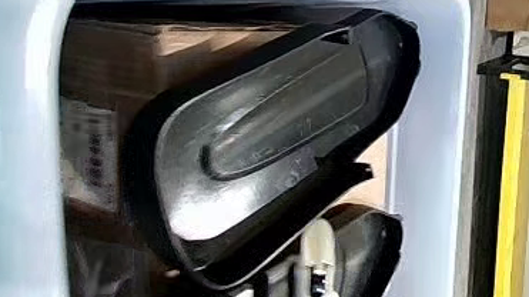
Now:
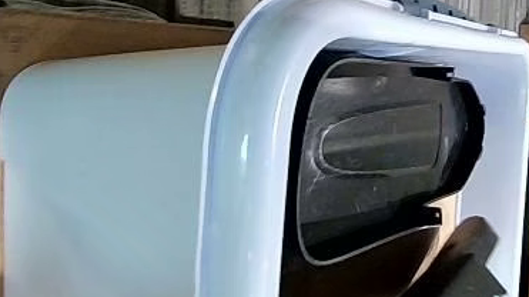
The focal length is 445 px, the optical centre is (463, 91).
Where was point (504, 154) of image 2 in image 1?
[441, 108]
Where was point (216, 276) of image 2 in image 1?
out of view
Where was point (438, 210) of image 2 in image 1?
[367, 165]
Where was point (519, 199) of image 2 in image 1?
[458, 153]
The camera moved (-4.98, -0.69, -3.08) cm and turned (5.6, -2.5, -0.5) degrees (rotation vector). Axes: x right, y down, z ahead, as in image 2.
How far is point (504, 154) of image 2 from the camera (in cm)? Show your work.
In image 1: (441, 108)
Lens distortion: small
With the camera's turn undone = (441, 108) rotated by (-5.6, 2.5, 0.5) degrees = (460, 152)
Disparity in x = 460 - 504 = -44 px
Pixels from centre = 460 - 463 = -3 px
Depth = (focal length × move right - pixels from centre × move ahead) / disparity = (445 × (-4.98) - (-3) × (-3.08)) / (-44) = (-2216.1 - 9.24) / (-44) = -2225.34 / (-44) = 50.6 cm
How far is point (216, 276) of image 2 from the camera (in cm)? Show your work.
In image 1: out of view, so can't triangulate
Depth by eye ≈ 16.1 cm
